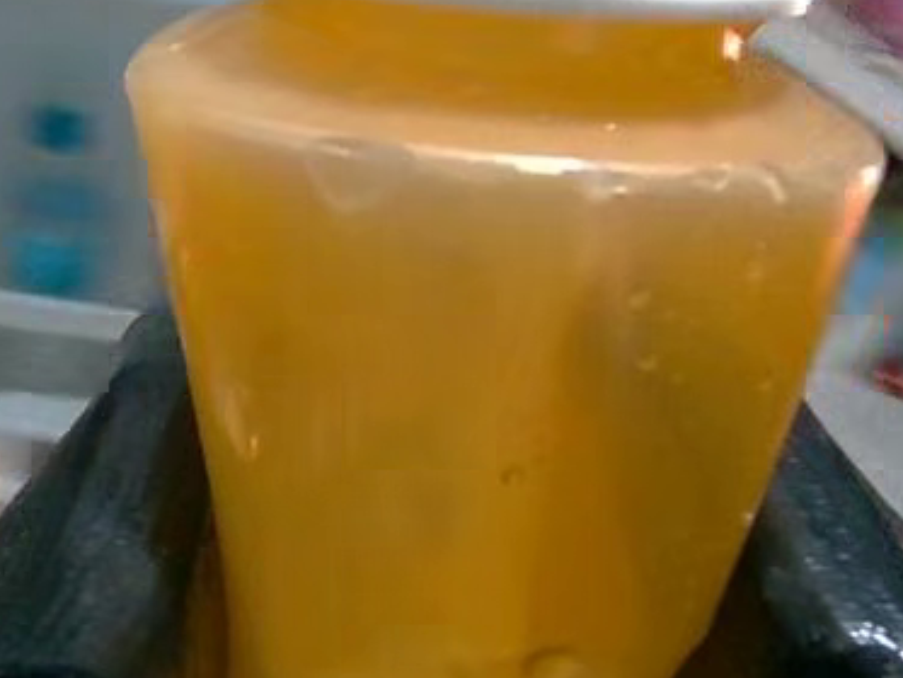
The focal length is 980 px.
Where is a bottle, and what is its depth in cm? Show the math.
Location: (495, 555)
Edge pixels: (181, 328), (859, 226)
Span in pixels = sqrt((859 - 181)^2 + (328 - 226)^2) = 686 px
Actual span ≈ 4.2 cm
Distance = focal length * actual span / span in pixels = 980 * 4.2 / 686 = 6.0 cm
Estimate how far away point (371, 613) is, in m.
0.063
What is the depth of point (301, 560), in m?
0.063
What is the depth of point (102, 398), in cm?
6.9
